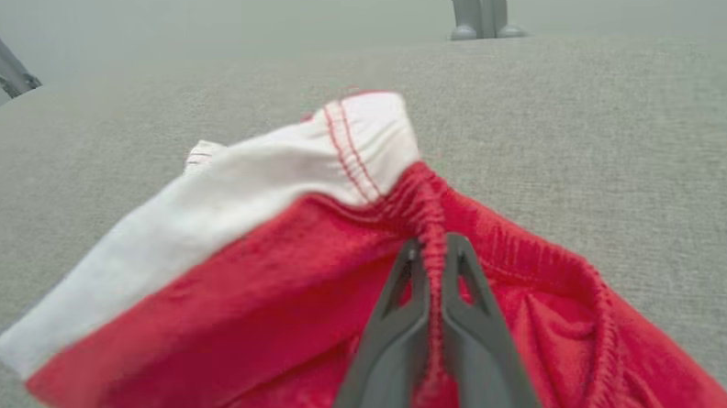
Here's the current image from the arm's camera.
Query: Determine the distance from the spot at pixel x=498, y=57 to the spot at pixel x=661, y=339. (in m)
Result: Somewhere around 0.24 m.
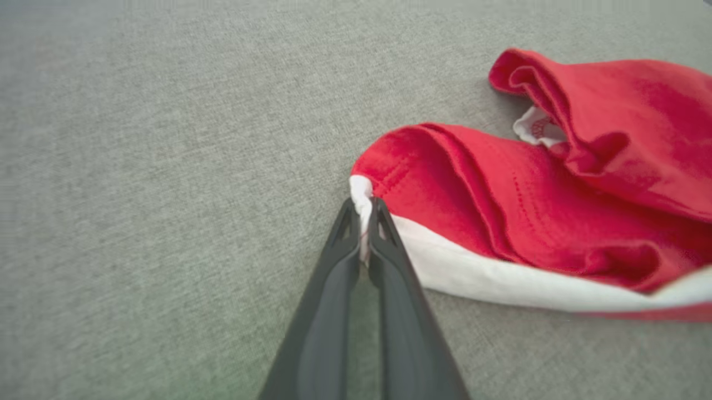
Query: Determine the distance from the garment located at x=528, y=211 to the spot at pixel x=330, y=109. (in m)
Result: Somewhere around 0.09 m.
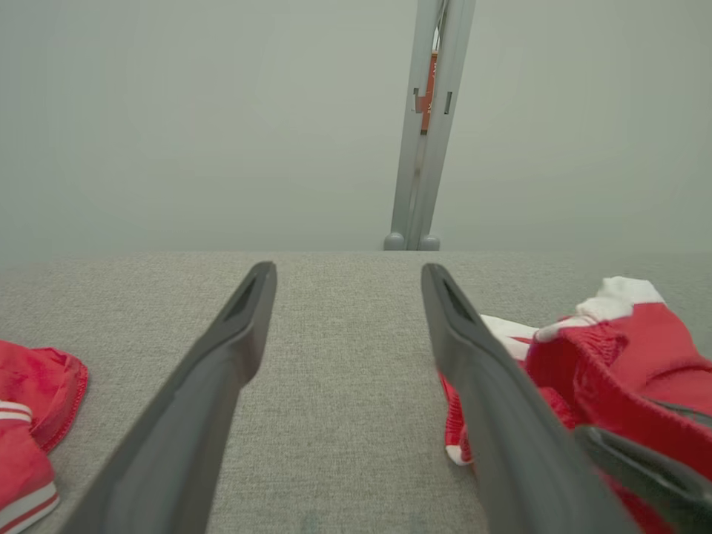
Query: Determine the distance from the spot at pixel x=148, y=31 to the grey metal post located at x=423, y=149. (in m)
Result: Somewhere around 0.45 m.
